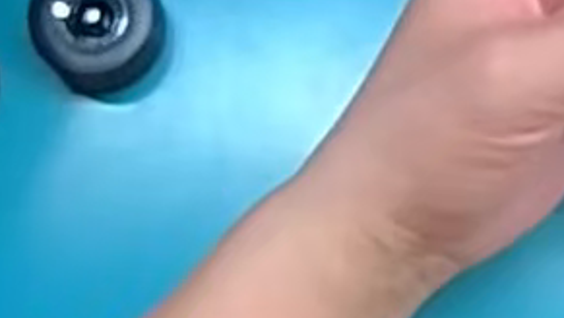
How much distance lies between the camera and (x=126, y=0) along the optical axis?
16.11 inches

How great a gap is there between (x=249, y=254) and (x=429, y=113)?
0.204 ft

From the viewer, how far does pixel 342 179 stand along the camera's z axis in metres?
0.332

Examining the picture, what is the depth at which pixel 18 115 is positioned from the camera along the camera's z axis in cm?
46.7

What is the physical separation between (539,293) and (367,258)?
0.241 ft

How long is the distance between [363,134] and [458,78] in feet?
0.109

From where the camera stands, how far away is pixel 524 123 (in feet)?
1.002

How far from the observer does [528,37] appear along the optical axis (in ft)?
0.976

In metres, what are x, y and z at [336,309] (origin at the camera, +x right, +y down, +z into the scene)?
(0.014, 0.038, 0.336)

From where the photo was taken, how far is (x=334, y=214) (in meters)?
0.331

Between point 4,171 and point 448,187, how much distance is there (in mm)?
213

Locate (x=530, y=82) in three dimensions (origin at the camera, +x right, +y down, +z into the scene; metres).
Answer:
(0.056, -0.017, 0.297)

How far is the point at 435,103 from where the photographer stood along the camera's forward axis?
0.312 metres

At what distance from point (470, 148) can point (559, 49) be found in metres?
0.030

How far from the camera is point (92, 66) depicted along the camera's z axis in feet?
1.350

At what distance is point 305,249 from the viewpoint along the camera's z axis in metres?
0.333

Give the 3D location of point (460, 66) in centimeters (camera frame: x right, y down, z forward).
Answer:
(4.1, -2.1, 30.7)
